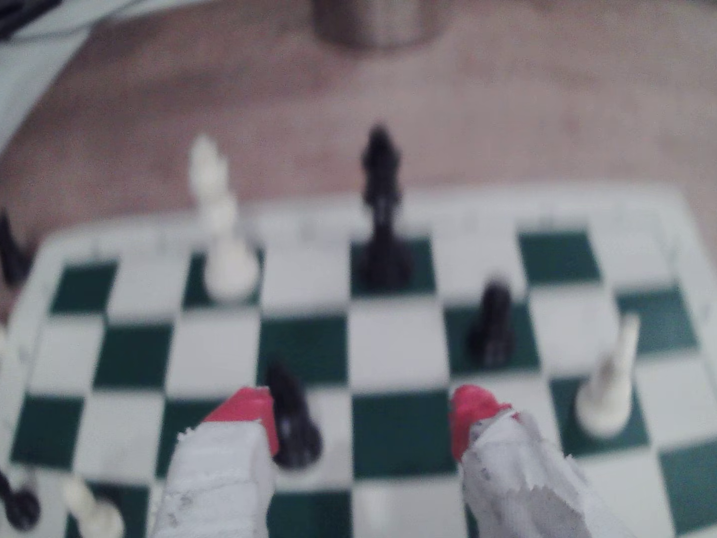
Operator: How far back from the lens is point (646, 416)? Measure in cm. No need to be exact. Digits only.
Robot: 20
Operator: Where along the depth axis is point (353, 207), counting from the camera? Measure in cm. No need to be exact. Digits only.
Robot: 30
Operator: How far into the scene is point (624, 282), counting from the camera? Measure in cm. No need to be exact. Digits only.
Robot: 25
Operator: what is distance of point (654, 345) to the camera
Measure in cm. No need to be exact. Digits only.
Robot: 23
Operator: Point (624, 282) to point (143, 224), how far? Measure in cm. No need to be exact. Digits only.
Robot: 24
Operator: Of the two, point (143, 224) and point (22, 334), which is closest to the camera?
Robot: point (22, 334)
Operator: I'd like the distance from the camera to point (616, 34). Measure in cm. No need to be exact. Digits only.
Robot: 43
